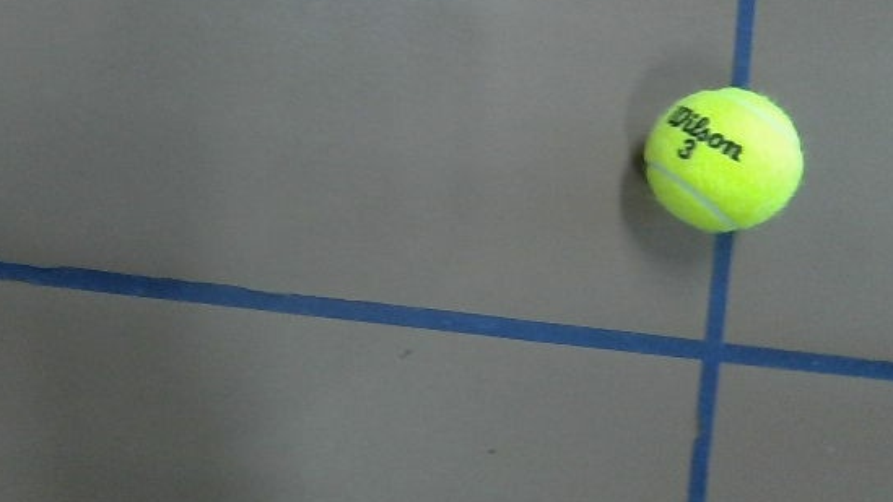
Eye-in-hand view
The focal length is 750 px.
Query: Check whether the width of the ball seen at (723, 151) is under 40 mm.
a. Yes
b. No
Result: b. No
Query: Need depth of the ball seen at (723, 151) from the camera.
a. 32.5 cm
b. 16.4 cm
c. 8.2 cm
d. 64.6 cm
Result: a. 32.5 cm
